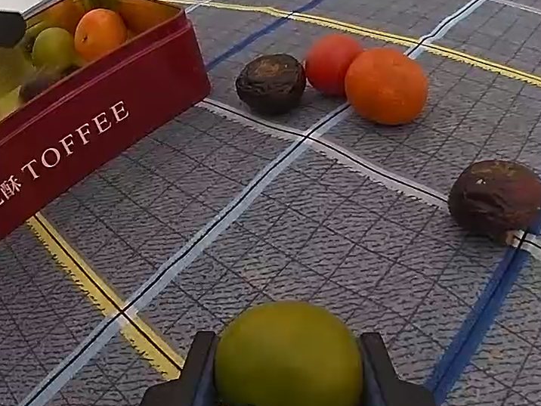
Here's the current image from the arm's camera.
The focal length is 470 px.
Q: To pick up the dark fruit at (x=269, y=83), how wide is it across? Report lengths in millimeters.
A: 35 millimeters.
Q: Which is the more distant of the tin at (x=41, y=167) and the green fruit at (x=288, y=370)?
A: The tin.
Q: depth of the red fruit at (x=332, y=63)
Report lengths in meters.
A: 0.212 meters.
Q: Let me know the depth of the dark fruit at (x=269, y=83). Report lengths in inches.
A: 8.5 inches.
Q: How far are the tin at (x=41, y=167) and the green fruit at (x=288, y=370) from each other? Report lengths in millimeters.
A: 167 millimeters.
